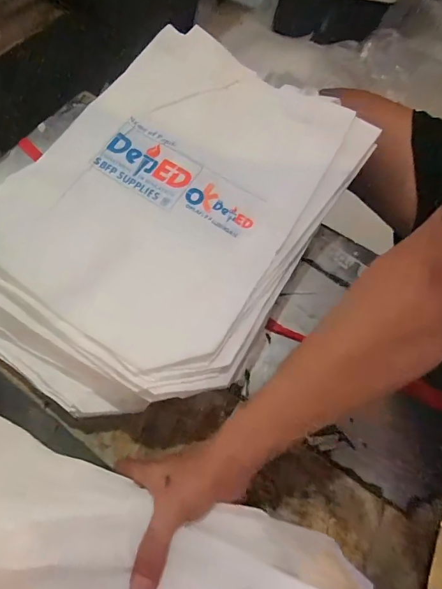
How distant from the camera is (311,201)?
0.500 meters

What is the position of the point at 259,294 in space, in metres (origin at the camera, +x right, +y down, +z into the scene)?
(0.039, -0.008, 0.451)

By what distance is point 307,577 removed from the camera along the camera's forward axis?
0.397 metres

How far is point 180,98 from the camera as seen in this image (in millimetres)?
513

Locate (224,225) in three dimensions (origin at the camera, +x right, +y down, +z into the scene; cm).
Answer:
(0.2, -9.2, 47.5)

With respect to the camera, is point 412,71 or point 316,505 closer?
point 316,505

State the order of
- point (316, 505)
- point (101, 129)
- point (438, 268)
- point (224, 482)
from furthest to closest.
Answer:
point (316, 505) > point (101, 129) > point (224, 482) > point (438, 268)

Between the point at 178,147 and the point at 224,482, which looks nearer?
the point at 224,482

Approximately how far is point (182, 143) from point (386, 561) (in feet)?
1.730

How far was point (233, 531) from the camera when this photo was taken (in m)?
0.392

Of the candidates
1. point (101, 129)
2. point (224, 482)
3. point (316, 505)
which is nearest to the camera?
point (224, 482)

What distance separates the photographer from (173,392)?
15.89 inches

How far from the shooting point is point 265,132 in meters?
0.522

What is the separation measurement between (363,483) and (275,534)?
171 millimetres

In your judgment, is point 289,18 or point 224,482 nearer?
point 224,482

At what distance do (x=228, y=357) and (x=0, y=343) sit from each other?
0.282m

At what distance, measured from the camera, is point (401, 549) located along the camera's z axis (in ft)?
1.683

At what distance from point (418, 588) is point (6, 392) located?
0.495 meters

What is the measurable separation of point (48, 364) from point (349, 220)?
19.90 inches

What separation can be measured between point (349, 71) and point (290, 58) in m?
0.204

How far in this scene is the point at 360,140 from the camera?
0.511 meters

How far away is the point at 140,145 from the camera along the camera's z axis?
488mm

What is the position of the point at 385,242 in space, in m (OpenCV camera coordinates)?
(0.257, -0.096, 0.662)
